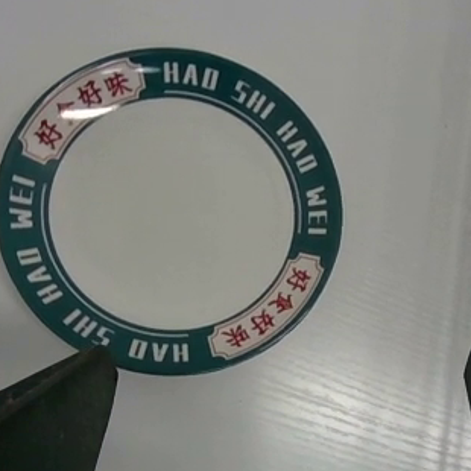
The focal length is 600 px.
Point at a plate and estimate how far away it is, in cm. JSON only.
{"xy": [167, 196], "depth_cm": 32.8}
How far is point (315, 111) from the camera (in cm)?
35.5
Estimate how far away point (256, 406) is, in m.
0.32
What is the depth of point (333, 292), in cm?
34.0
